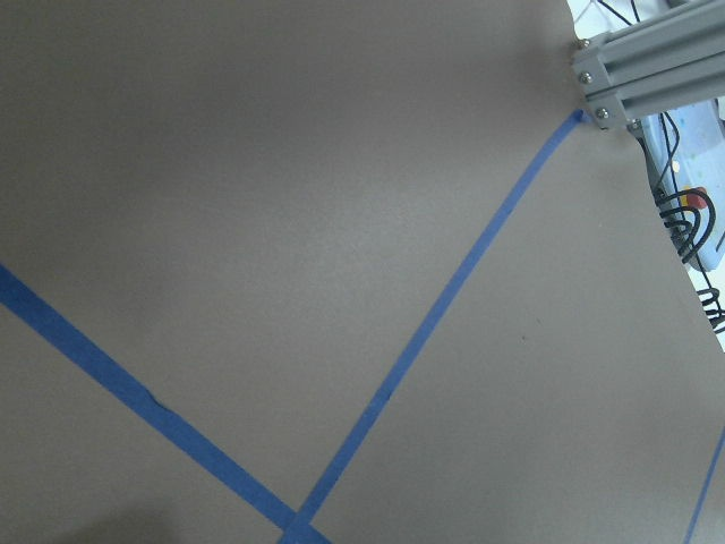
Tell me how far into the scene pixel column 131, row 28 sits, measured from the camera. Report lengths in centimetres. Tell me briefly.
About 22.7 cm from the camera.
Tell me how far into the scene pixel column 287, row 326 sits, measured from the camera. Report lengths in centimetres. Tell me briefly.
About 26.7 cm from the camera.
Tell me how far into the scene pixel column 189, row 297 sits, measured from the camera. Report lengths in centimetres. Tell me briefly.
About 23.9 cm from the camera.
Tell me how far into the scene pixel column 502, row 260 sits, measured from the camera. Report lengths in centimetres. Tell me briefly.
About 36.1 cm from the camera.
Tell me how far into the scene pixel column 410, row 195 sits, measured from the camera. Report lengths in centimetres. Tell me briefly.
About 31.6 cm from the camera.
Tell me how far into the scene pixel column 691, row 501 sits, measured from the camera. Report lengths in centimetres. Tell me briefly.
About 51.3 cm from the camera.
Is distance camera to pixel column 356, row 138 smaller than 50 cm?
Yep.
